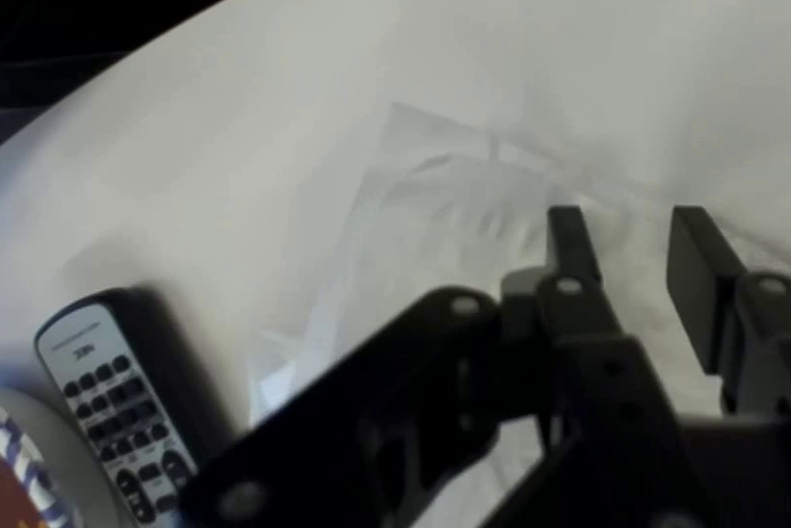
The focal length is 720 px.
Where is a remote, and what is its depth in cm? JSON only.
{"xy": [115, 358], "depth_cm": 24.0}
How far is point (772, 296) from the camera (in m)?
0.123
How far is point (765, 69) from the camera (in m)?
0.168
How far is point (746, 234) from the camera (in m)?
0.177
